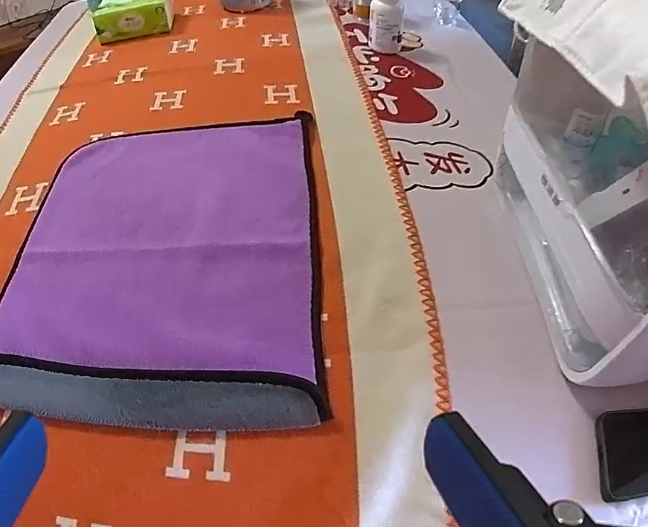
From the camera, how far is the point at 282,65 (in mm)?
611

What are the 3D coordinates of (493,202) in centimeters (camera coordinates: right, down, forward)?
(18.1, -6.4, 45.6)

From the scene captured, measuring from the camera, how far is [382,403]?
31.7cm

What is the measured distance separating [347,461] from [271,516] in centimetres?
6.3

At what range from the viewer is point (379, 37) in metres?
0.632

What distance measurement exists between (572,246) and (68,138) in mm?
563

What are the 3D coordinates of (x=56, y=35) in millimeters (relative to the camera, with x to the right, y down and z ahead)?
(-525, -487, 735)

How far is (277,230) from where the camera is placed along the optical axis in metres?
0.407

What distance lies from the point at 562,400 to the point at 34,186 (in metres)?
0.579

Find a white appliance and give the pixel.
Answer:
(628, 246)

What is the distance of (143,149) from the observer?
47.6 cm

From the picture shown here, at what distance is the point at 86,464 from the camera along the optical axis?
268 mm

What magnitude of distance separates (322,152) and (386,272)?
169 millimetres

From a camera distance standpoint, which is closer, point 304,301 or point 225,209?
point 304,301

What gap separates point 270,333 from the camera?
0.343 meters

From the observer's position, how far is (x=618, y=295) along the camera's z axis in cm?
24.8

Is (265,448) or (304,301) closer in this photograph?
(265,448)

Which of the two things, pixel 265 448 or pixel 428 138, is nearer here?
pixel 265 448
